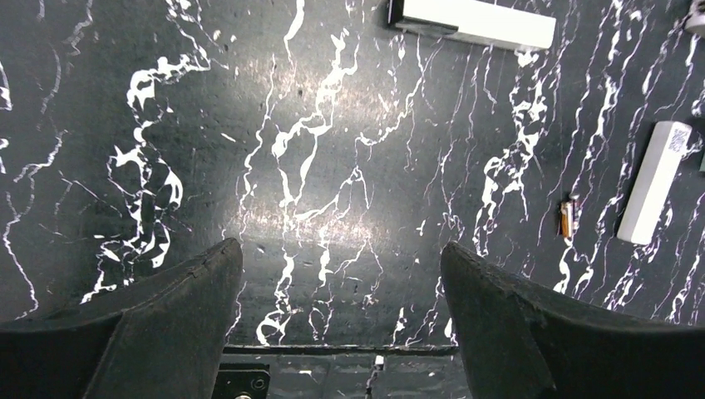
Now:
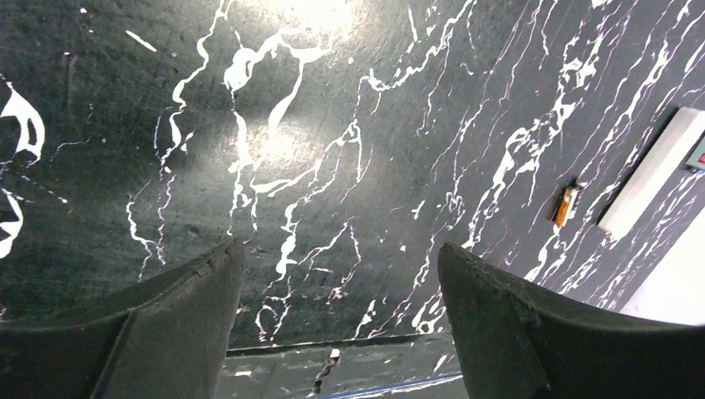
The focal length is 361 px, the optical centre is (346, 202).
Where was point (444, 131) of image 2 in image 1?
[426, 167]
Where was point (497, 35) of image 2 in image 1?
[448, 97]
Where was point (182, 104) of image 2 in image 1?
[250, 168]
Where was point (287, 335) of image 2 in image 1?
[334, 336]
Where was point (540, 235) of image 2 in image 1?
[552, 248]
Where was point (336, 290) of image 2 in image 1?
[368, 297]
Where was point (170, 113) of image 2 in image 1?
[244, 174]
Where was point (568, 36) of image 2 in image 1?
[509, 88]
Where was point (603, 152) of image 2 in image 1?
[588, 168]
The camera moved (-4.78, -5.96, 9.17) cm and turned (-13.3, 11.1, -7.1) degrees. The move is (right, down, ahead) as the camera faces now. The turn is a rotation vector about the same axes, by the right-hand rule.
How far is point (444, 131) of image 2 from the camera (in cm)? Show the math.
Match in image 1: (426, 167)
Lens distortion: small
Corrected for the turn = (426, 167) rotated by (13.3, -11.1, 7.1) degrees = (366, 87)
Shift in x = 366 - 444 = -78 px
Pixels from centre = 366 - 346 = 20 px
Depth = (focal length * move right - pixels from centre * move ahead) / shift = (361 * (-4.78) - 20 * 9.17) / (-78) = (-1725.58 - 183.4) / (-78) = -1908.98 / (-78) = 24.5 cm
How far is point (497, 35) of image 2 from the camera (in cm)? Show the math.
Match in image 1: (448, 97)
Lens distortion: small
Corrected for the turn = (448, 97) rotated by (13.3, -11.1, 7.1) degrees = (400, 15)
Shift in x = 400 - 497 = -97 px
Pixels from centre = 400 - 346 = 54 px
Depth = (focal length * move right - pixels from centre * move ahead) / shift = (361 * (-4.78) - 54 * 9.17) / (-97) = (-1725.58 - 495.18) / (-97) = -2220.76 / (-97) = 22.9 cm
